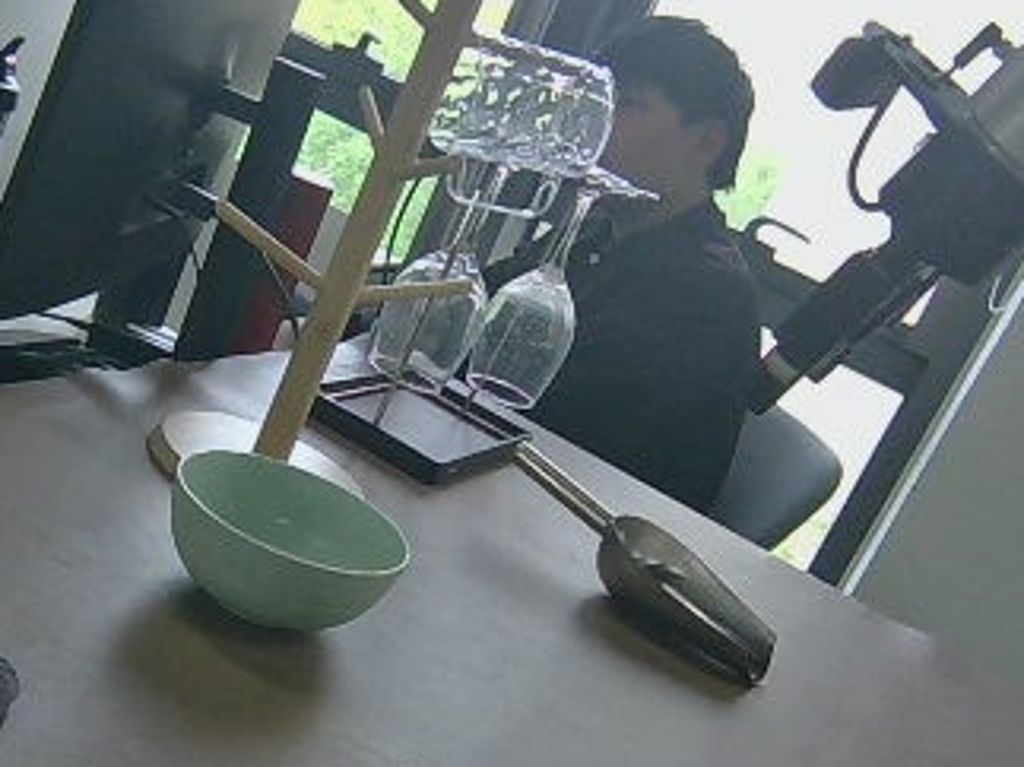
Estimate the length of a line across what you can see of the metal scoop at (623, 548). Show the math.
True span: about 24.0 cm
Endpoints: (520, 446), (756, 681)
Apparent span = sqrt((756 - 520)^2 + (681 - 446)^2) = 333 px
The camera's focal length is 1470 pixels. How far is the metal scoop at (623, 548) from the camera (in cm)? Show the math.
Distance from the camera = focal length * true span / apparent span = 1470 * 24.0 / 333 = 105.9 cm
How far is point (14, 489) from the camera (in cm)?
80.7
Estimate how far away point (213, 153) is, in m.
1.24
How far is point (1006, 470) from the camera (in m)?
2.26
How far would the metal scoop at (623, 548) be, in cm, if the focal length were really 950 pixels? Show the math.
Distance from the camera = focal length * true span / apparent span = 950 * 24.0 / 333 = 68.5 cm
